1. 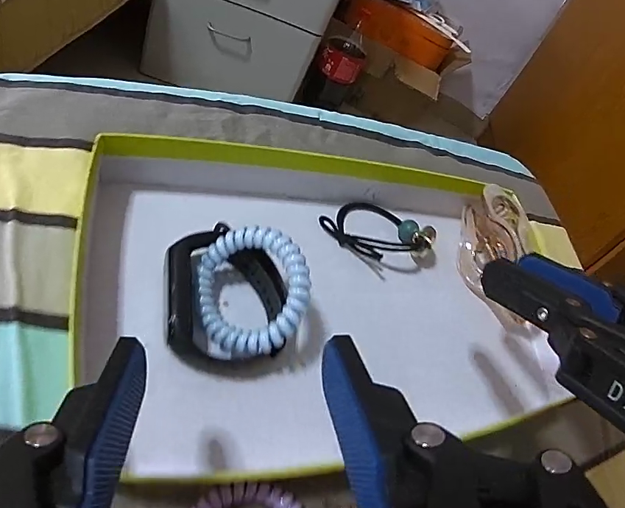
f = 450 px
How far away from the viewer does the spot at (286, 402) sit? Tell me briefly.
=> The spot at (286, 402) is at a depth of 19.0 cm.
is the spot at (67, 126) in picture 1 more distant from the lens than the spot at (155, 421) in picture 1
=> yes
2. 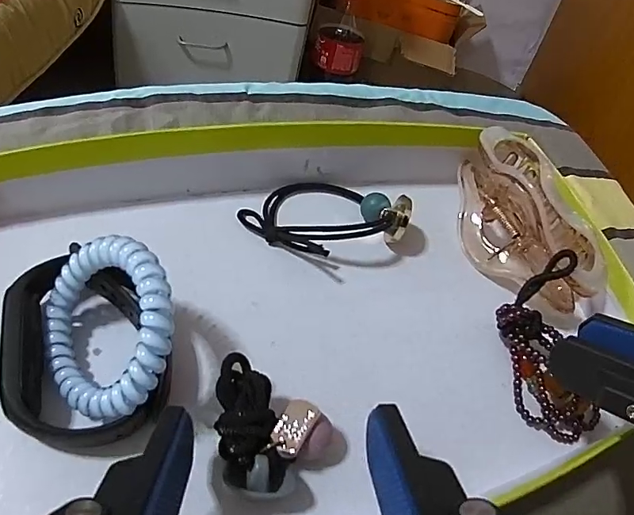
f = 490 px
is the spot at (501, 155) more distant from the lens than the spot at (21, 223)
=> yes
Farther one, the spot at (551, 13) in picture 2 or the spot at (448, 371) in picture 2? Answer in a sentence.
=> Checking the spot at (551, 13) in picture 2 against the spot at (448, 371) in picture 2, the farther from the camera turns out to be the spot at (551, 13) in picture 2.
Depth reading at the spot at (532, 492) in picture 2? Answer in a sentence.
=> The distance from the camera to the spot at (532, 492) in picture 2 is 15.0 cm.
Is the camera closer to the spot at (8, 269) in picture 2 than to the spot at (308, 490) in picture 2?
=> no
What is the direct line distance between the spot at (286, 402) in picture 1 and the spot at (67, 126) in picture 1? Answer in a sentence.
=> The spot at (286, 402) in picture 1 and the spot at (67, 126) in picture 1 sit about 18.9 cm from each other.
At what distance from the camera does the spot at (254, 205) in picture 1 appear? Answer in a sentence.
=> The camera sees the spot at (254, 205) in picture 1 at a depth of 24.3 cm.
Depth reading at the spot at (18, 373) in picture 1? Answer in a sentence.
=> By my estimate, the spot at (18, 373) in picture 1 is 14.7 cm from the camera.
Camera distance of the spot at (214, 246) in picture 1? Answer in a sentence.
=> Seen from the camera, the spot at (214, 246) in picture 1 lies at a depth of 19.5 cm.
